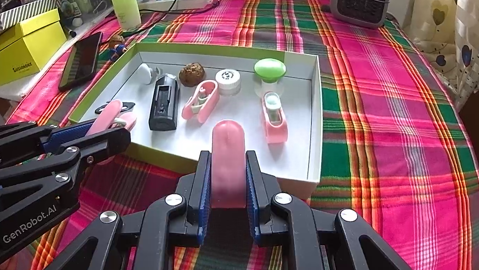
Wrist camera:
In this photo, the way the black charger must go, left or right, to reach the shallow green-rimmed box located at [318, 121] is right.
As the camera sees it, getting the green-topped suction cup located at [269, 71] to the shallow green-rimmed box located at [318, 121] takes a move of 33 mm right, 47 mm down and 45 mm back.
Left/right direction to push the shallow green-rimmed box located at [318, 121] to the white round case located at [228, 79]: left.
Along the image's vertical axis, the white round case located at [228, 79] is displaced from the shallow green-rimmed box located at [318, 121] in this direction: up.
